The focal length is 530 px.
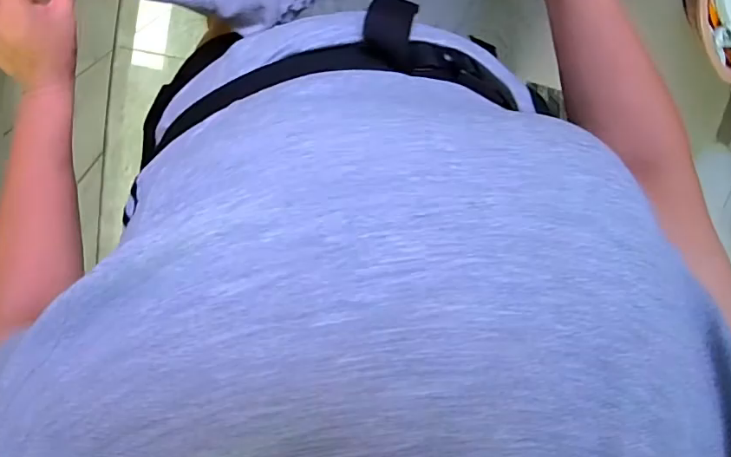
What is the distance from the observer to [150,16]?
1.955m

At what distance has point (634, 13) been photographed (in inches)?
23.92

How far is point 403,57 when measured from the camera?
310mm

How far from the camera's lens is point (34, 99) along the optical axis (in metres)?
0.376

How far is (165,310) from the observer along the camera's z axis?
0.181 m

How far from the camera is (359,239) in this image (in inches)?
7.49

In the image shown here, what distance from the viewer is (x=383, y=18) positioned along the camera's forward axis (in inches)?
12.81

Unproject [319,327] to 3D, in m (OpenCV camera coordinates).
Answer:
(-0.014, 0.033, 0.176)

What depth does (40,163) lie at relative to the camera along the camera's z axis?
381 millimetres

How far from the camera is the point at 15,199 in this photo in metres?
0.371

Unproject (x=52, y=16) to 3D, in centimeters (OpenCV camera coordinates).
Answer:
(-26.1, -17.3, 36.5)

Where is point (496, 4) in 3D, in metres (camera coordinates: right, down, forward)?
(0.170, -0.261, 0.596)
